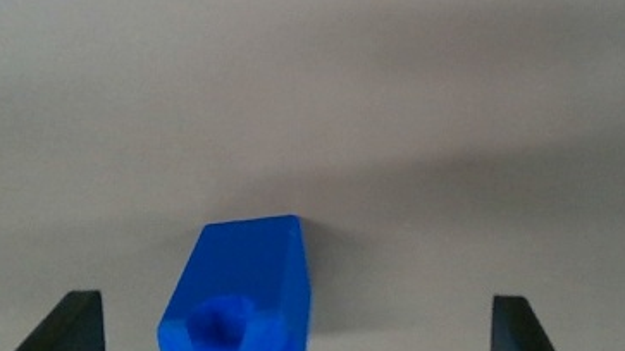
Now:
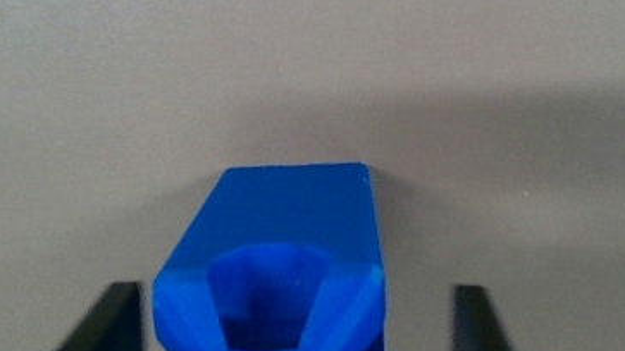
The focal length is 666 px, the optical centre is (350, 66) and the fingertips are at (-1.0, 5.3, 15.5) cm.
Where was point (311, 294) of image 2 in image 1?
[249, 325]
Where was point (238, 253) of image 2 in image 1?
[206, 304]
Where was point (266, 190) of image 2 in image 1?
[228, 246]
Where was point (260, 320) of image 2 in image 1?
[220, 339]
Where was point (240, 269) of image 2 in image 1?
[207, 313]
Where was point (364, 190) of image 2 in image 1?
[291, 242]
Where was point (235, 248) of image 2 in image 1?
[204, 301]
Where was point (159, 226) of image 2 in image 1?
[161, 264]
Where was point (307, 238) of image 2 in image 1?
[247, 290]
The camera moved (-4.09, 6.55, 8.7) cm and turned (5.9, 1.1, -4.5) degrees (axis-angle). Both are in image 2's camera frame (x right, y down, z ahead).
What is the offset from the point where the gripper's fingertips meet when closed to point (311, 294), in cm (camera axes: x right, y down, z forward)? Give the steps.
Match in image 1: (249, 325)
Lens distortion: small
Without the rotation = (249, 325) rotated by (-5.9, -1.1, 4.5) degrees = (207, 399)
Parallax in y = 399 - 294 = 105 px
Pixels from centre = 399 - 66 = 333 px
Depth = (focal length · move down - pixels from centre · move ahead) / parallax = (666 · 6.55 - 333 · 8.7) / 105 = (4362.3 - 2897.1) / 105 = 1465.2 / 105 = 14.0 cm
Right of the camera = (x - centre x) · depth / focal length = (311 - 350) · 14.0 / 666 = -0.8 cm
Down from the camera = (y - centre y) · depth / focal length = (294 - 66) · 14.0 / 666 = 4.8 cm
From the fingertips = (right, down, depth) - fingertips = (-0.8, 4.8, 14.0) - (-1.0, 5.3, 15.5) = (0.2, -0.5, -1.5) cm
Between the fingers? yes
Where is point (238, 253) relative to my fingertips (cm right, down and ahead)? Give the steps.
Match in image 1: (206, 304)
Lens distortion: small
Without the rotation = (206, 304) rotated by (-5.9, -1.1, 4.5) degrees = (164, 372)
Parallax in y = 372 - 253 = 119 px
Pixels from centre = 372 - 66 = 306 px
Depth = (focal length · move down - pixels from centre · move ahead) / parallax = (666 · 6.55 - 306 · 8.7) / 119 = (4362.3 - 2662.2) / 119 = 1700.1 / 119 = 14.3 cm
Right of the camera = (x - centre x) · depth / focal length = (238 - 350) · 14.3 / 666 = -2.4 cm
Down from the camera = (y - centre y) · depth / focal length = (253 - 66) · 14.3 / 666 = 4.0 cm
From the fingertips = (right, down, depth) - fingertips = (-2.4, 4.0, 14.3) - (-1.0, 5.3, 15.5) = (-1.4, -1.3, -1.2) cm
Between the fingers? maybe
